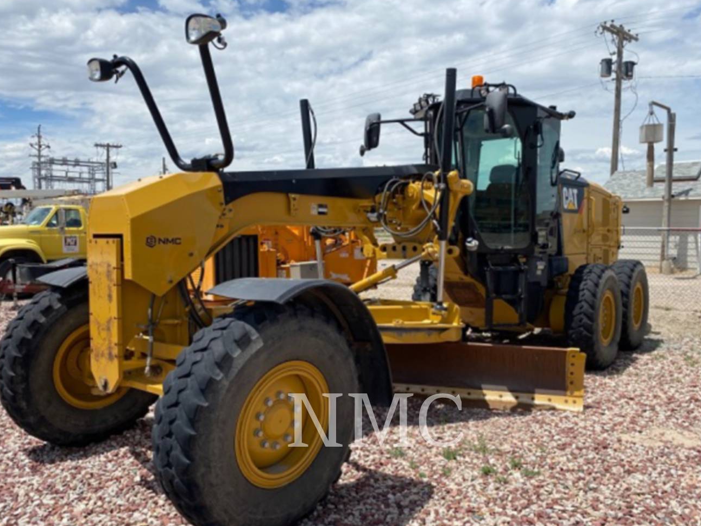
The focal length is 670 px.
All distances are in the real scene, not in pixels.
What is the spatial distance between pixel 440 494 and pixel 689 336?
680cm

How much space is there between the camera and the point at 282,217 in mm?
4730

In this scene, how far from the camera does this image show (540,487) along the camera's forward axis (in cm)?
399

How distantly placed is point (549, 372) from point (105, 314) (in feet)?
11.8

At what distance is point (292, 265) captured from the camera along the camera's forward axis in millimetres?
9334

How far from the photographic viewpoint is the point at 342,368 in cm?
373

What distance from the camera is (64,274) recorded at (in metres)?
4.66

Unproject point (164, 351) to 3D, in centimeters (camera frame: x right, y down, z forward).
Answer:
(-114, 55, 411)

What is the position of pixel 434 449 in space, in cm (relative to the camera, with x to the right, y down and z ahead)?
(58, 129, 462)

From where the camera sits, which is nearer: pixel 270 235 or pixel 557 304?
pixel 557 304

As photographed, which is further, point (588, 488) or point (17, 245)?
point (17, 245)

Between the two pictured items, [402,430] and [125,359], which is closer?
[125,359]

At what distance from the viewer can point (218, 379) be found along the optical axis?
3.09 m

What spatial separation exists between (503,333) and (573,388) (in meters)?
2.83

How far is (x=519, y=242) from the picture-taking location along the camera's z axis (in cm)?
680

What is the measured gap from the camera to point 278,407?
346cm

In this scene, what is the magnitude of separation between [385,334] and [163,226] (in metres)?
2.22

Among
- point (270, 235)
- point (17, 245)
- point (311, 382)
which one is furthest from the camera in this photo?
point (17, 245)

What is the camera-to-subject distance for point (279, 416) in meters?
3.46

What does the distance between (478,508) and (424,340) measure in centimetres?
194

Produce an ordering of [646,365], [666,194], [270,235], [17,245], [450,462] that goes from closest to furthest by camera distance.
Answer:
[450,462]
[646,365]
[270,235]
[17,245]
[666,194]

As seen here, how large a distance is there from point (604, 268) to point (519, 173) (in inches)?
61.2

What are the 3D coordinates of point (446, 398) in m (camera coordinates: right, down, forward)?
(0.83, 1.16, 5.71)
